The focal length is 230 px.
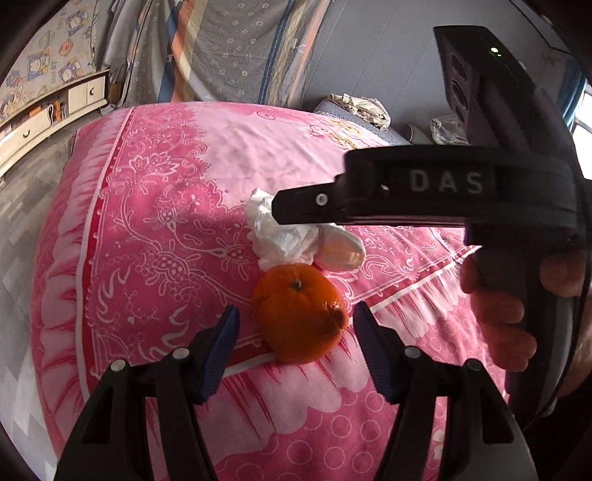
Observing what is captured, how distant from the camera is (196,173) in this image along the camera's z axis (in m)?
0.208

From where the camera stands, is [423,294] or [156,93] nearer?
[423,294]

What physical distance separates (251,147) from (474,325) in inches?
14.52

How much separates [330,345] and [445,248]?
273 mm

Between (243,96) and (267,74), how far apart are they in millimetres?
255

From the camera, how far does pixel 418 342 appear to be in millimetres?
163

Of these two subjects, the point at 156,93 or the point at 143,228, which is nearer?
the point at 143,228

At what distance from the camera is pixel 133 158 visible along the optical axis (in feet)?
0.629

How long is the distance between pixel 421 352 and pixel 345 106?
175.3 cm

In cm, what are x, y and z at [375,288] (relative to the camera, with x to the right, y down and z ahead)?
(6.9, 3.3, 18.9)

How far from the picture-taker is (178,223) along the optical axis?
0.530ft

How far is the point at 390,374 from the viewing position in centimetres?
6.8

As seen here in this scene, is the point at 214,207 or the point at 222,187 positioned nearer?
the point at 214,207

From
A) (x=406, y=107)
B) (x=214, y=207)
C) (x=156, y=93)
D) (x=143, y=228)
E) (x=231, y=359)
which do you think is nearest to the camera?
(x=231, y=359)

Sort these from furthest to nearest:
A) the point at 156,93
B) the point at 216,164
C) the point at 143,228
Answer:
the point at 156,93 > the point at 216,164 > the point at 143,228

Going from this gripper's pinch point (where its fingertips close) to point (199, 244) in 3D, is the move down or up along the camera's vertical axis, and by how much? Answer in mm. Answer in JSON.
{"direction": "up", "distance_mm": 40}

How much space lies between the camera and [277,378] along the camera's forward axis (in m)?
0.115

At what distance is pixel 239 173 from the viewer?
0.230 m

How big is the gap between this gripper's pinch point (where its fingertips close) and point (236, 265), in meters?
0.056

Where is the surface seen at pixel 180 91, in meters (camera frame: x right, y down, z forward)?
(-0.962, -1.323, 1.348)

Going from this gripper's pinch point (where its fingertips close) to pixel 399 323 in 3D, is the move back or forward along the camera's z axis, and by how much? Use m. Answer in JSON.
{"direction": "forward", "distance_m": 0.041}

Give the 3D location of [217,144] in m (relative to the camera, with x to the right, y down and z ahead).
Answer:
(-0.103, -0.138, 0.259)

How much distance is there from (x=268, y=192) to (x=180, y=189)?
0.293 ft

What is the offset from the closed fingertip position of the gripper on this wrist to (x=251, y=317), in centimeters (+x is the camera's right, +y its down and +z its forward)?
(-2.8, 0.6, 0.6)

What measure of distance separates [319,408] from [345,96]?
178.0 cm

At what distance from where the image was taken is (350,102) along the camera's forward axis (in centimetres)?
136.5

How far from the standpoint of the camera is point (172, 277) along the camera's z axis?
0.431 feet
